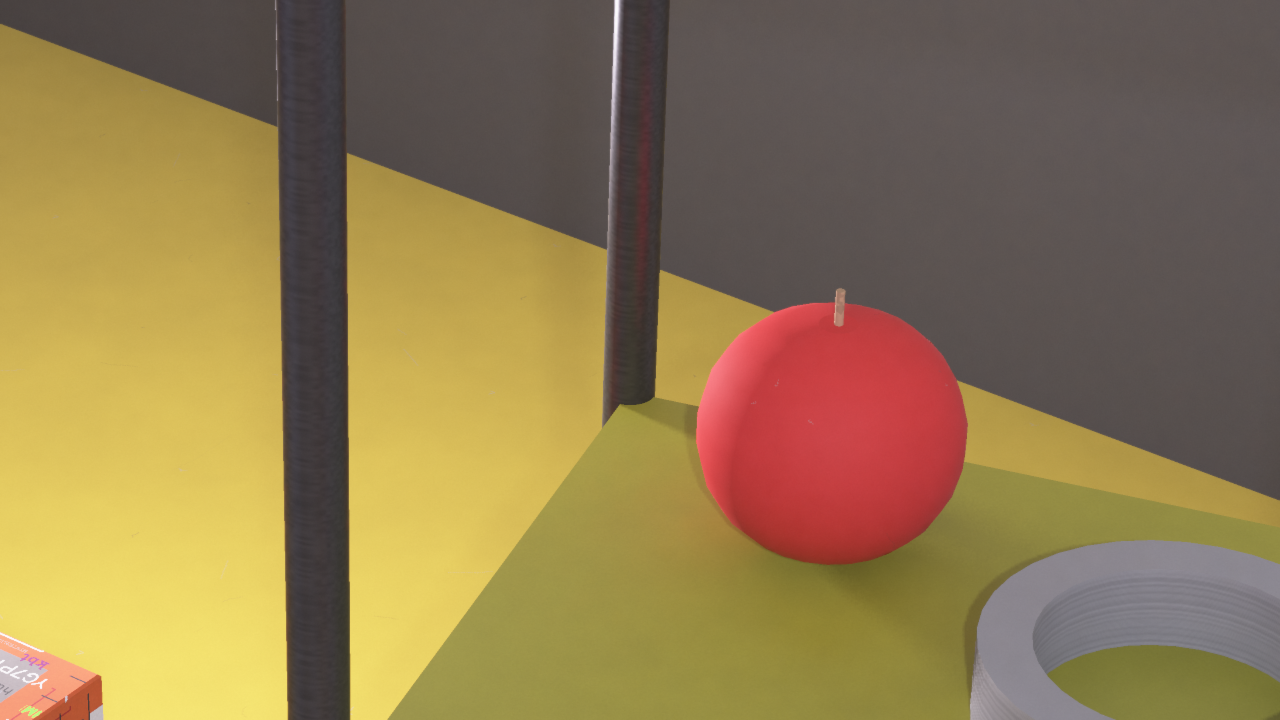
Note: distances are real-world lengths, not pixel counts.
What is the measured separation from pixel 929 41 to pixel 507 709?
0.749 metres

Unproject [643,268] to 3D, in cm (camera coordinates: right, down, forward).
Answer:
(0.1, -2.6, 112.4)

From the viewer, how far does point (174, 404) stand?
1.729 meters

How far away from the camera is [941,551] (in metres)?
1.082

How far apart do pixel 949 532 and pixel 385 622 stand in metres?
0.531

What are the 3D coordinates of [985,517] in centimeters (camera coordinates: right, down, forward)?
(9.7, 4.4, 109.8)

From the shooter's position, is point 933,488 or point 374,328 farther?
point 374,328

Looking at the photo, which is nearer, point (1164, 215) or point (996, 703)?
point (996, 703)

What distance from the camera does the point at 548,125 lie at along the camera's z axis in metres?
1.859

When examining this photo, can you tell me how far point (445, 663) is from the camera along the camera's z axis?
1026 millimetres

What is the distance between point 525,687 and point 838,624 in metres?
0.089

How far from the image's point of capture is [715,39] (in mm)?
1776

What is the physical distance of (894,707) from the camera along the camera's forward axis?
1.015 meters

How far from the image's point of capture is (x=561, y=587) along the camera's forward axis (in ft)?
3.477

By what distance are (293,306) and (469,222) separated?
99.8cm

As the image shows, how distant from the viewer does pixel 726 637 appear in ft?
3.416

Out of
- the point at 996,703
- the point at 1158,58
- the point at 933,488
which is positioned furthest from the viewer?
the point at 1158,58

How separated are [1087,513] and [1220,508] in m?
0.592

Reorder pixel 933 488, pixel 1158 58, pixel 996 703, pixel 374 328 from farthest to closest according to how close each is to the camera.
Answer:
pixel 374 328, pixel 1158 58, pixel 933 488, pixel 996 703

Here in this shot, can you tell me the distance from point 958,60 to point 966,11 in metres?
0.024

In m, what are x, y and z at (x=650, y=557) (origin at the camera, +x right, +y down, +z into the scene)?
(0.003, 0.054, 1.074)

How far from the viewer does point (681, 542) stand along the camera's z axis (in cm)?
108.1

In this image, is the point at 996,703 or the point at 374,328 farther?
the point at 374,328
